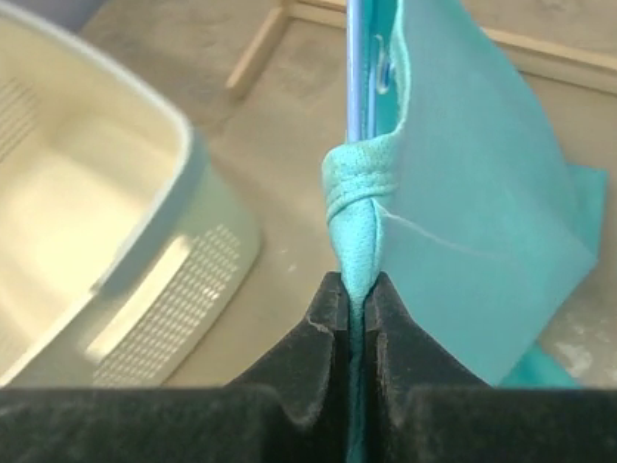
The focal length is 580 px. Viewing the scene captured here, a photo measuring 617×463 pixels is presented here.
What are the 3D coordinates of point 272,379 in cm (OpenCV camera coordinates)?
(-0.5, 2.1, 8.1)

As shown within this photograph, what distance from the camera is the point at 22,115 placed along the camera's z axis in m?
0.711

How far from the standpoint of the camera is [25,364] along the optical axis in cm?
40.8

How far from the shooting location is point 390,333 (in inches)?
3.86

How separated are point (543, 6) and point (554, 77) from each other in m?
0.106

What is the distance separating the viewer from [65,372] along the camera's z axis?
448mm

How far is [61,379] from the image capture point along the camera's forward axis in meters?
0.449

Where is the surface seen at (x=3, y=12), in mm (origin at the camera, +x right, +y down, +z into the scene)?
(-293, -212, 579)

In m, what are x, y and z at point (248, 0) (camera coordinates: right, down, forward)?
(-0.078, -0.304, 0.764)

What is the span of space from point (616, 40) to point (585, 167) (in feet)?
0.538

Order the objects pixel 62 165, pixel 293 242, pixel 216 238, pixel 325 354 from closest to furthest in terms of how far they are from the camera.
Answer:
pixel 325 354 → pixel 216 238 → pixel 293 242 → pixel 62 165

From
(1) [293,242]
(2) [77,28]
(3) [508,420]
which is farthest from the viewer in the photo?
(2) [77,28]

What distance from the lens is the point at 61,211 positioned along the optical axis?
2.310 feet

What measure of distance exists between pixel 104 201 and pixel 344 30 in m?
0.349

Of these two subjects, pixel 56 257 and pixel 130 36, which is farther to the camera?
pixel 130 36

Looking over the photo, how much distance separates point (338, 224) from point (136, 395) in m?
0.105

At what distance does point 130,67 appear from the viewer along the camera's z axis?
77.8 centimetres

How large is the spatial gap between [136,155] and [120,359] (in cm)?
29.0

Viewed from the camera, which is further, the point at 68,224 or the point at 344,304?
the point at 68,224

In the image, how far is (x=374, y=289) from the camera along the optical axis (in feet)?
0.415

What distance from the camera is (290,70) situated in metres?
0.698

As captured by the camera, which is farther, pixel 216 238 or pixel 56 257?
pixel 56 257

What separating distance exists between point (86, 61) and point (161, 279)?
21.1 cm
